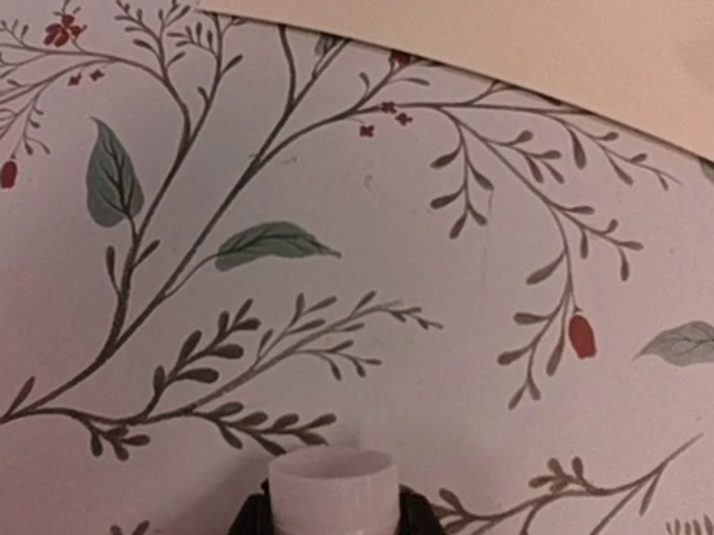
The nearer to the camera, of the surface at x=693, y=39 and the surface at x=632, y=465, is the surface at x=632, y=465.
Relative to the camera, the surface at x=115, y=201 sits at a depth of 11.6 centimeters.
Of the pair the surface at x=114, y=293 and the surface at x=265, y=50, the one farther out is the surface at x=265, y=50.
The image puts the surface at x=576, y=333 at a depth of 11.8 centimeters.
